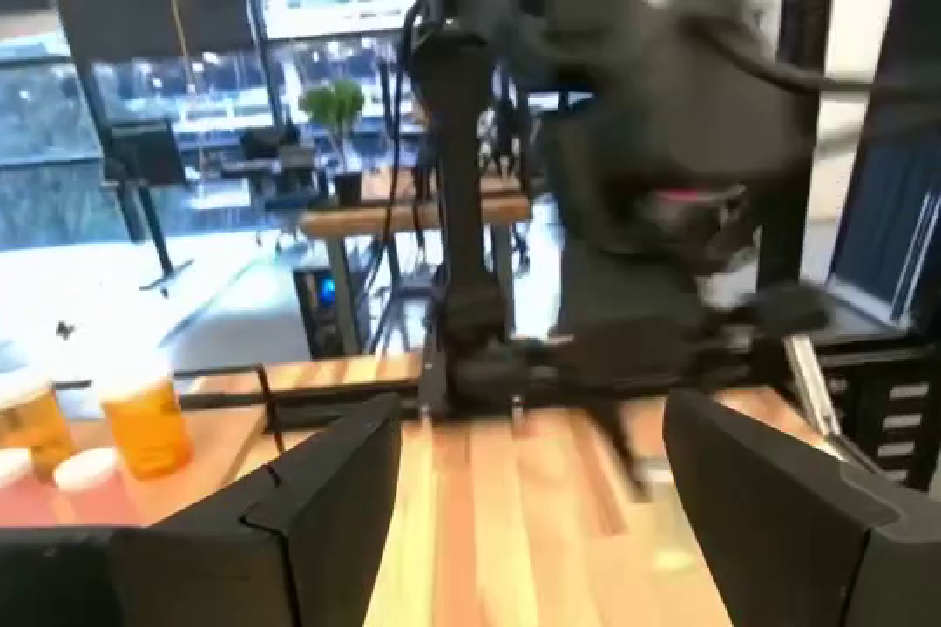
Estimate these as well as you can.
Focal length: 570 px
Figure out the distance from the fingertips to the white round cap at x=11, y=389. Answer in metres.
~0.386 m
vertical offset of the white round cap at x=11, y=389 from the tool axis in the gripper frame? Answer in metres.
down: 0.105 m
